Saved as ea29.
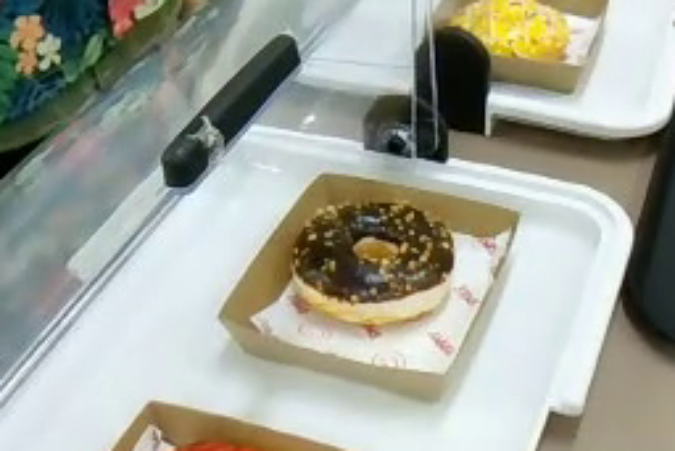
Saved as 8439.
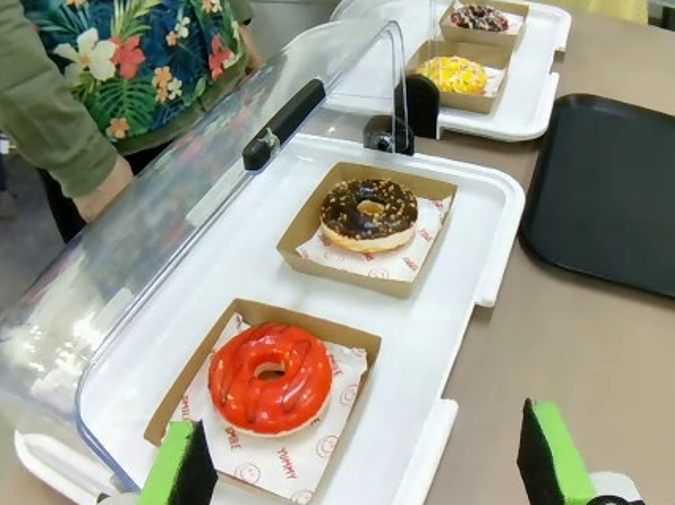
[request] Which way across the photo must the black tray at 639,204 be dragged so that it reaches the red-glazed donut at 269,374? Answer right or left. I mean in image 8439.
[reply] Left
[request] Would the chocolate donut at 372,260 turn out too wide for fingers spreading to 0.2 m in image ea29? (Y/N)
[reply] N
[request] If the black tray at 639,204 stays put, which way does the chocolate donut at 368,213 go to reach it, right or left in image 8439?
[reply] Right
